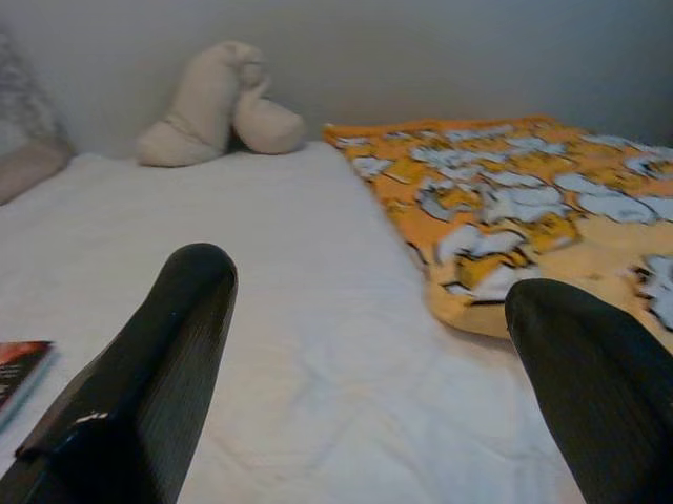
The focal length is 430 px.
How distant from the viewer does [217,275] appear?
0.090 m

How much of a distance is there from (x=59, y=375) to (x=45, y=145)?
0.976 metres

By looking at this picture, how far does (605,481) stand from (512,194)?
0.748 m

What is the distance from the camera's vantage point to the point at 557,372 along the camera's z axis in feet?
0.274

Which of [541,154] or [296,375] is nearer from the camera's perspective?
[296,375]

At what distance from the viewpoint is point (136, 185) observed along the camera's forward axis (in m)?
0.968

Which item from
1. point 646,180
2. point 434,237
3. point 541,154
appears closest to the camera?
point 434,237

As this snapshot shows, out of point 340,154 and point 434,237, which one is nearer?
point 434,237

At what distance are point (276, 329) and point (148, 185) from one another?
2.146 ft

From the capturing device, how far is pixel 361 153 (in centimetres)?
106.1

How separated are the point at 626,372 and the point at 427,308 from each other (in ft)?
1.401

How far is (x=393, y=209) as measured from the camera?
73.0cm

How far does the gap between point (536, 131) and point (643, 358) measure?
126.9 cm

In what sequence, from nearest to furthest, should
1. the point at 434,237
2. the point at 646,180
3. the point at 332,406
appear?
1. the point at 332,406
2. the point at 434,237
3. the point at 646,180

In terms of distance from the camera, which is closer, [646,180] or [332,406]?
[332,406]

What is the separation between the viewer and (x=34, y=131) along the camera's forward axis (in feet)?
3.642

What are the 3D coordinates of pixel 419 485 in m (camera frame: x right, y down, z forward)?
(0.058, 0.169, 0.313)

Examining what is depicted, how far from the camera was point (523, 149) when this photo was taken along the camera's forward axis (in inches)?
40.23

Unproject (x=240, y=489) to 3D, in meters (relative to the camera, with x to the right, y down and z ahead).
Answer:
(-0.072, 0.172, 0.314)

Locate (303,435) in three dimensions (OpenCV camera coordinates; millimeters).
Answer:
(-29, 146, 347)

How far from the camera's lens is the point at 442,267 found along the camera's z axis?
535 millimetres

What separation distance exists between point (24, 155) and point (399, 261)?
1.003 meters

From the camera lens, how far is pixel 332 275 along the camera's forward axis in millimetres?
570
